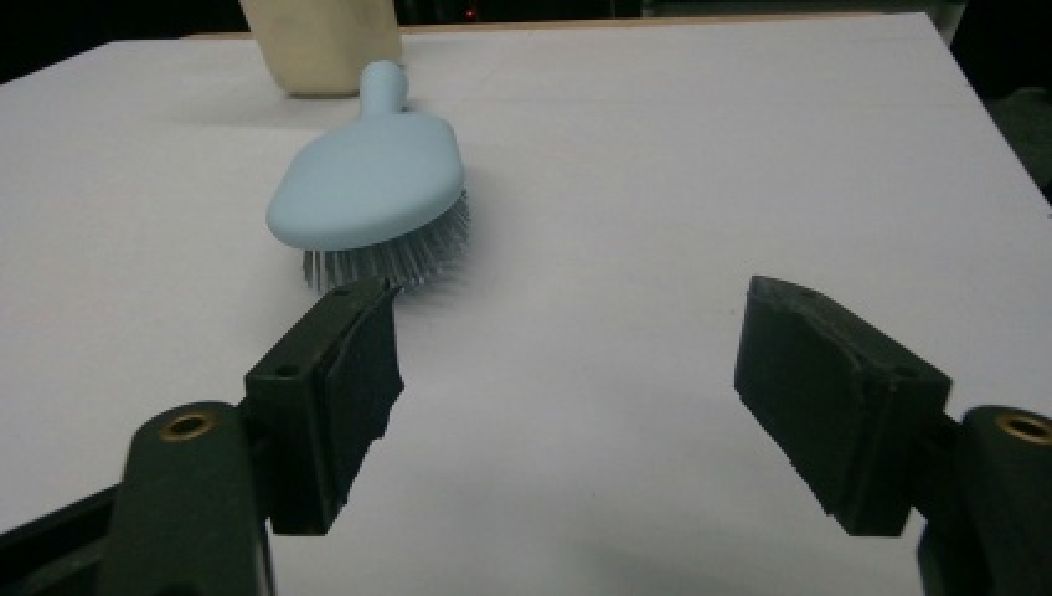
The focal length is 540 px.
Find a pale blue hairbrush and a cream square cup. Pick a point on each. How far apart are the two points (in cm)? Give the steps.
Pale blue hairbrush: pixel (373, 187), depth ≈ 18.0 cm
Cream square cup: pixel (321, 43), depth ≈ 34.7 cm
Gap across the image ≈ 15.2 cm
Depth gap = 34.7 − 18.0 = 16.7 cm
Distance = √(gap across the image² + depth gap²) = √(15.2² + 16.7²) = 22.6 cm
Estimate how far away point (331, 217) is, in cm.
16.9
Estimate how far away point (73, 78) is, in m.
0.513
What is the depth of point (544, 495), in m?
0.139
